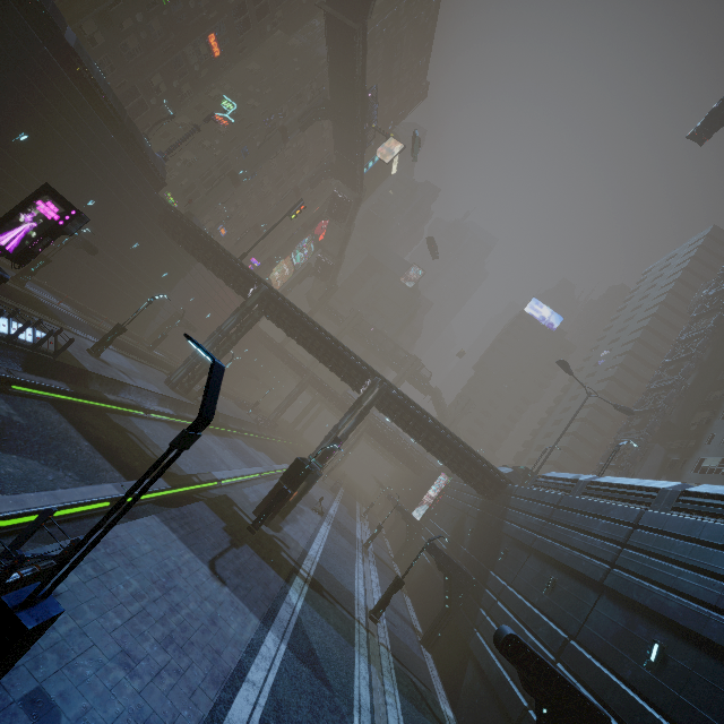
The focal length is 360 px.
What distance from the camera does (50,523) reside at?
10.0 metres

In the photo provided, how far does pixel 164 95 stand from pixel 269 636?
1889 inches

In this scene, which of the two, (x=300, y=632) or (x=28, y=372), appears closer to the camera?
(x=300, y=632)

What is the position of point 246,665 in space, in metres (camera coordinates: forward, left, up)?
(9.41, 3.02, -7.90)

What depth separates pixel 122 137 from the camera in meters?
27.9

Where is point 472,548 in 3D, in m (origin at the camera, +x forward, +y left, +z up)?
(26.69, -8.13, -13.72)

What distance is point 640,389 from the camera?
60625mm

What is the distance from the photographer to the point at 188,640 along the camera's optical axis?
8703mm

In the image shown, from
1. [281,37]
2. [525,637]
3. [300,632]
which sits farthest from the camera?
[281,37]

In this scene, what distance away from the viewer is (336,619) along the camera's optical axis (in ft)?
52.2

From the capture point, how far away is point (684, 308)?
6444 cm

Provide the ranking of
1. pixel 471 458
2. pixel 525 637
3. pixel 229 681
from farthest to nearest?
1. pixel 471 458
2. pixel 525 637
3. pixel 229 681

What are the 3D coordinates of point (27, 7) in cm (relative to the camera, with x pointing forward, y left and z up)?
(1980, 1828, 1939)

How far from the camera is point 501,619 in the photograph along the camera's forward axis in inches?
706

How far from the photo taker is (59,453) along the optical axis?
13.4 metres

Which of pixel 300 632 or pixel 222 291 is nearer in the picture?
pixel 300 632

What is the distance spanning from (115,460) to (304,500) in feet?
62.1

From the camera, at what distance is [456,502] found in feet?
119

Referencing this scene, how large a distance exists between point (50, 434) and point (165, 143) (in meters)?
46.5

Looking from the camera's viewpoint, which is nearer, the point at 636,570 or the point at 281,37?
the point at 636,570

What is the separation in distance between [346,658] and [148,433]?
16.1 m

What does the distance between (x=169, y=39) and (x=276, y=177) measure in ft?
86.1

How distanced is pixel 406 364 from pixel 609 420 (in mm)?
37121
